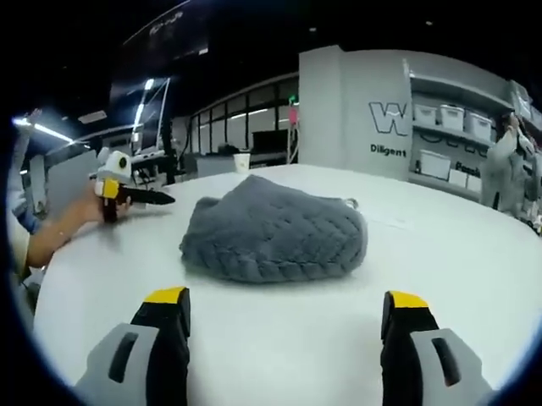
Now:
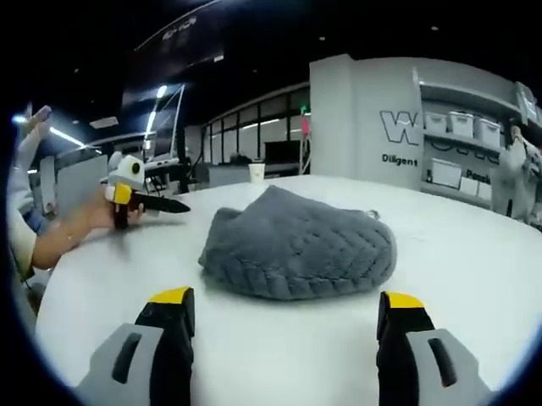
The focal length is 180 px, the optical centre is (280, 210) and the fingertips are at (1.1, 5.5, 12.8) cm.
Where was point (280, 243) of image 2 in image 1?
[252, 229]
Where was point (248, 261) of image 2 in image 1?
[223, 246]
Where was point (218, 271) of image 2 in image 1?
[195, 255]
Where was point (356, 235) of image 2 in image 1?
[325, 221]
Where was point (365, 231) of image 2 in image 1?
[336, 218]
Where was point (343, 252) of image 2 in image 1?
[311, 237]
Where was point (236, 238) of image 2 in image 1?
[212, 225]
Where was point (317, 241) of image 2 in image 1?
[287, 227]
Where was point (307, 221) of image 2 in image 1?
[281, 208]
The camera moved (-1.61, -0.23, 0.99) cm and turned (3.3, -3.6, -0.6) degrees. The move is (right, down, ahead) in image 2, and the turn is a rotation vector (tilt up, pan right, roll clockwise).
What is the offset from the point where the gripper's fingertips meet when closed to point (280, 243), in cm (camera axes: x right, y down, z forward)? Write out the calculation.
In image 1: (252, 229)
Lens distortion: small
With the camera's turn undone = (252, 229) rotated by (-3.3, 3.6, 0.6) degrees = (263, 239)
Disparity in x = 263 - 280 = -17 px
Pixels from centre = 263 - 280 = -17 px
Depth = (focal length · move right - pixels from centre · move ahead) / disparity = (180 · (-1.61) - (-17) · 0.99) / (-17) = (-289.8 - (-16.83)) / (-17) = -272.97 / (-17) = 16.1 cm
Right of the camera = (x - centre x) · depth / focal length = (280 - 280) · 16.1 / 180 = 0.0 cm
Down from the camera = (y - centre y) · depth / focal length = (243 - 210) · 16.1 / 180 = 3.0 cm
Offset = (right, down, depth) - fingertips = (0.0, 3.0, 16.1) - (1.1, 5.5, 12.8) = (-1.1, -2.5, 3.3) cm
Would the fingertips close on that exact spot? no
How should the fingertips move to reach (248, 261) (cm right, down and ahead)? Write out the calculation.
In image 1: (223, 246)
Lens distortion: too large to triangulate
Estimated depth ≈ 14.2 cm
Right of the camera ≈ -2.6 cm
Down from the camera ≈ 4.2 cm
Offset = (right, down, depth) - fingertips = (-2.6, 4.2, 14.2) - (1.1, 5.5, 12.8) = (-3.7, -1.3, 1.4) cm
Would the fingertips close on that exact spot? maybe
